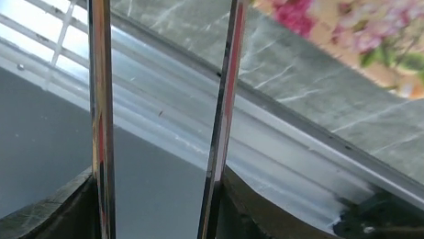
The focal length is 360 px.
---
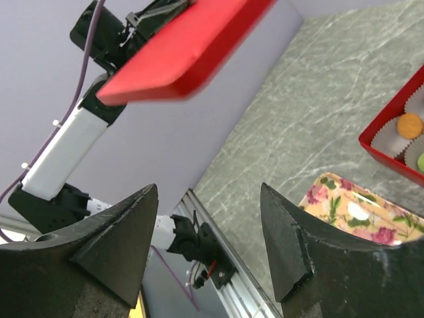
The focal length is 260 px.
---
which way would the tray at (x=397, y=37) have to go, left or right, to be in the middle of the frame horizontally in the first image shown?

left

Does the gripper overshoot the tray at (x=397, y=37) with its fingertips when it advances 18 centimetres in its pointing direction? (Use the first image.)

yes

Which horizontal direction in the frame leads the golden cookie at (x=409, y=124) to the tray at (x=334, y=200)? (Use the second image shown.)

left

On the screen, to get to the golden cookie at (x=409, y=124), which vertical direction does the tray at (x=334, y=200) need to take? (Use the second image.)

up

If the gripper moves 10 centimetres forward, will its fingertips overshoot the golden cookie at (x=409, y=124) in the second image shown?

no

